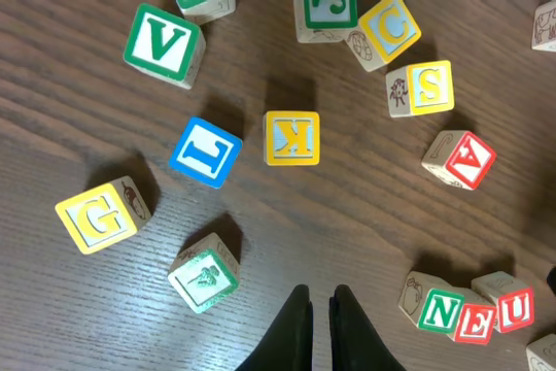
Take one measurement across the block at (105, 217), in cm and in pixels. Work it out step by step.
Physical size ~ 3.0 cm
Edge pixels: (92, 188), (116, 241)
Size in the image = sqrt((116 - 92)**2 + (241 - 188)**2) = 58 px
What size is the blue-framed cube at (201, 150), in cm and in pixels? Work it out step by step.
Physical size ~ 3.0 cm
Edge pixels: (180, 140), (232, 166)
Size in the image = sqrt((232 - 180)**2 + (166 - 140)**2) = 58 px
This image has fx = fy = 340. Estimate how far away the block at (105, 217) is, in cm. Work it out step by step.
Distance from the camera = focal length * physical size / size in the image = 340 * 3.0 / 58 = 17.6 cm
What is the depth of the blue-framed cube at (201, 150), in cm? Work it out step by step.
Distance from the camera = focal length * physical size / size in the image = 340 * 3.0 / 58 = 17.6 cm
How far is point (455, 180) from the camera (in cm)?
22.2
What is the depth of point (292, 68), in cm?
21.1
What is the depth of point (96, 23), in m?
0.18
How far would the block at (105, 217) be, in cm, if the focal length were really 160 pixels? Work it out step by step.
Distance from the camera = focal length * physical size / size in the image = 160 * 3.0 / 58 = 8.3 cm
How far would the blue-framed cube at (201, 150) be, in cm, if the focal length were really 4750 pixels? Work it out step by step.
Distance from the camera = focal length * physical size / size in the image = 4750 * 3.0 / 58 = 245.7 cm
